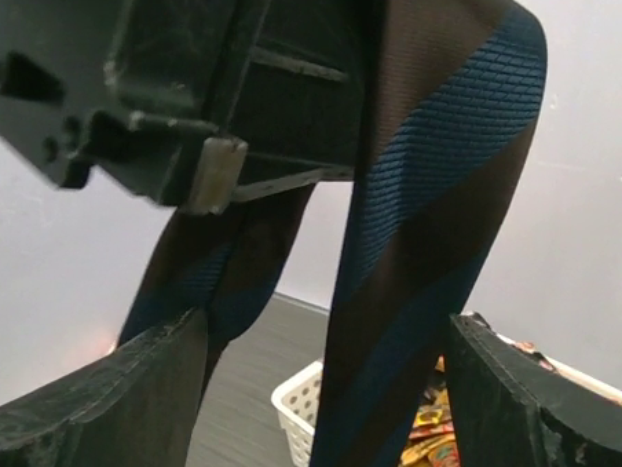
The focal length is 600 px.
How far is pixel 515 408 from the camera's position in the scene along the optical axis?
0.091 meters

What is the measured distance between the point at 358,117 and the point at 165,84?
0.068 m

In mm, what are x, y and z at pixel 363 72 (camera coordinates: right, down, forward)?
(11, -33, 124)

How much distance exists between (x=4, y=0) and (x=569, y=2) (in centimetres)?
50.6

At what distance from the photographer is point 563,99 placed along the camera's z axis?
51.8 cm

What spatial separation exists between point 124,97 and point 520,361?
0.264 feet

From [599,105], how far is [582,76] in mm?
28

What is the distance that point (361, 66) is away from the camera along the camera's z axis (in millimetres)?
123

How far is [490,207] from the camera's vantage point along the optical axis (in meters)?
0.134

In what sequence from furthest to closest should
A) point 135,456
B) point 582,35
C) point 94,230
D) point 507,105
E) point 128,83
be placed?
point 94,230, point 582,35, point 507,105, point 135,456, point 128,83

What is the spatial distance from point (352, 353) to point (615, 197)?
0.476 meters

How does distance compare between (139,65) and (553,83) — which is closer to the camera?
(139,65)

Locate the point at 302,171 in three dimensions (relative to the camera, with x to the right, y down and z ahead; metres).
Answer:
(-0.002, -0.012, 0.118)

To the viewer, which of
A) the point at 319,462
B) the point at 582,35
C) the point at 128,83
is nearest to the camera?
the point at 128,83

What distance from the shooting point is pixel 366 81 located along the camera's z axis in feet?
0.398

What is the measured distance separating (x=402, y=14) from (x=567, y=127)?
468 mm

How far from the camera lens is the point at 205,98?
0.071m

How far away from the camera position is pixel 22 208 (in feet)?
1.981

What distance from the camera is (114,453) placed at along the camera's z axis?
0.090m

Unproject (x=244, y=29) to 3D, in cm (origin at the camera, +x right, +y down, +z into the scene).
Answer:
(-0.8, -2.5, 7.4)

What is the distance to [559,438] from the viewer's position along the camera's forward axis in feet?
0.242

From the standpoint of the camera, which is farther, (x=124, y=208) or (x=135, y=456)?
(x=124, y=208)

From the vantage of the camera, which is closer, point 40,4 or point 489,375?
point 40,4
